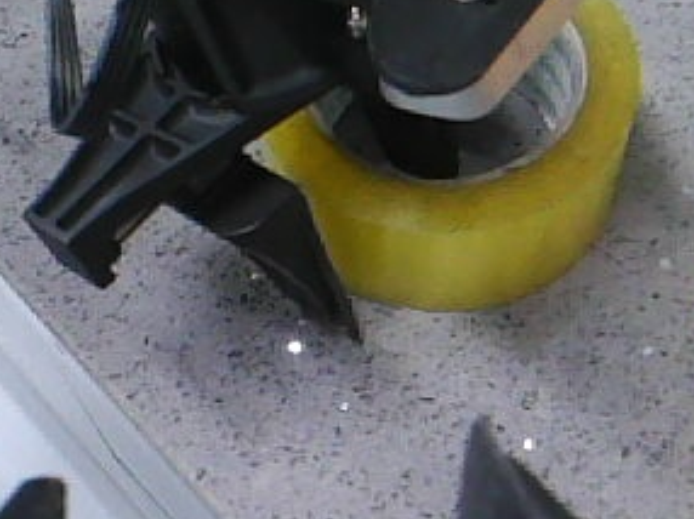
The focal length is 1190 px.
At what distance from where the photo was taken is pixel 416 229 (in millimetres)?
325

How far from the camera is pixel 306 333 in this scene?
362mm

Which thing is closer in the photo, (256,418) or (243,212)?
(243,212)

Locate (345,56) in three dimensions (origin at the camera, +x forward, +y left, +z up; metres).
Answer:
(0.279, 0.000, 0.047)

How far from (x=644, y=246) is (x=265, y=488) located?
0.14 metres

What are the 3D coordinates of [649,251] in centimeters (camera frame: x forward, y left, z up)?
(37.1, -9.1, 0.3)

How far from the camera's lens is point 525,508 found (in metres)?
0.10

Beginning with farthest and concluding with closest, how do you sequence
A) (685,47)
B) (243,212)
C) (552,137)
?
(685,47) → (552,137) → (243,212)

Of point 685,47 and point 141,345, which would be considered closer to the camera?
point 141,345

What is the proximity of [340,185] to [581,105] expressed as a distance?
0.07m

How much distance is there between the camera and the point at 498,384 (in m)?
0.35

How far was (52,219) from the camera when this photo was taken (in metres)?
0.28

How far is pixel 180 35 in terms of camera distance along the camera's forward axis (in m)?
0.28

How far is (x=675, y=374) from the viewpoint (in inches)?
13.78

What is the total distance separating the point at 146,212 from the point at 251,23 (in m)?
0.05

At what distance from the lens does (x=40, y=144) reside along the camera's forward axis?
40.2cm

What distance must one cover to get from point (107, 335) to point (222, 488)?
0.06 metres

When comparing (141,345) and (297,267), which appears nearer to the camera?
(297,267)

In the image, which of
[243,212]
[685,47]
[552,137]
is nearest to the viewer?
[243,212]

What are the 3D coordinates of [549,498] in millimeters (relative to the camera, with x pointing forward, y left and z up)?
(105, -17, -20)

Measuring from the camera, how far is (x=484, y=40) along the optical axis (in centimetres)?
22.9

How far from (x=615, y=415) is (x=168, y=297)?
0.448 feet
